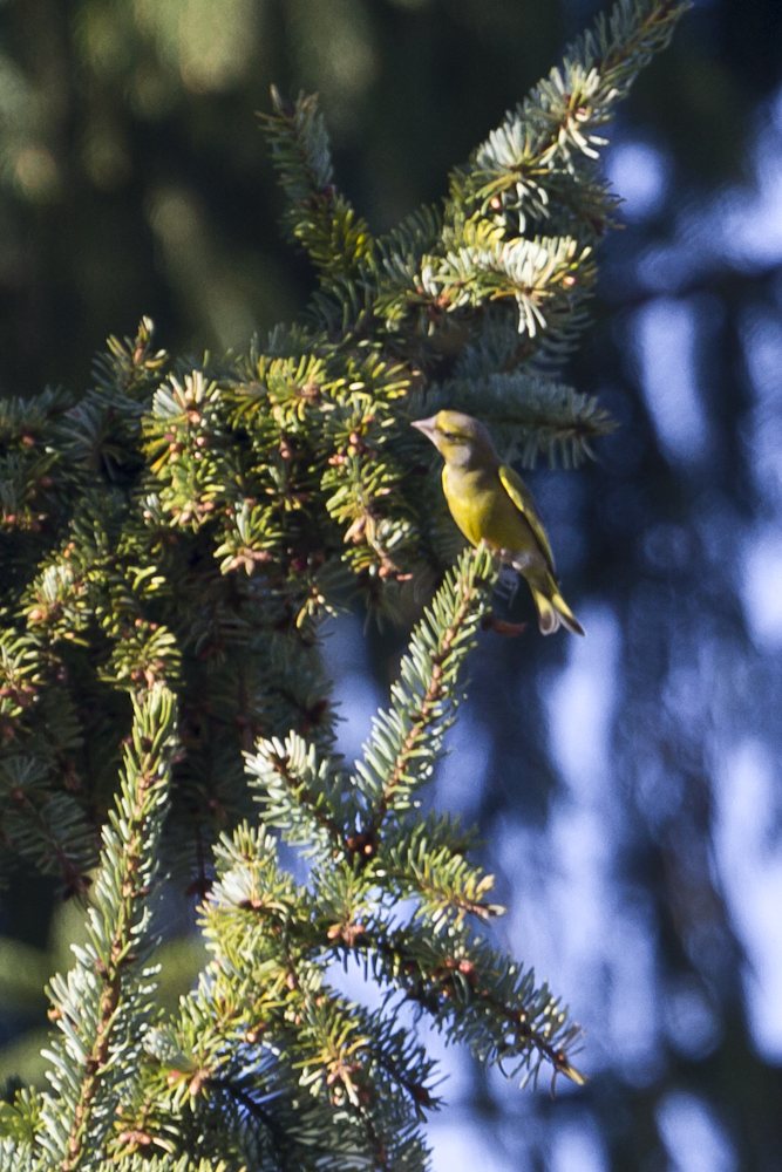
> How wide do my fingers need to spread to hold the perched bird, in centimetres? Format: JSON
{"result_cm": 5}
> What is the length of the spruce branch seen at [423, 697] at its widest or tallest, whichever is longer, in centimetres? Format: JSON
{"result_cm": 16}
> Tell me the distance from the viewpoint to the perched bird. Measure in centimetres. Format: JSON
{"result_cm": 110}
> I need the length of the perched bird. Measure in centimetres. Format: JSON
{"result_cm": 16}
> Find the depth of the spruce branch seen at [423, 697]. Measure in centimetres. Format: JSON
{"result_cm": 87}
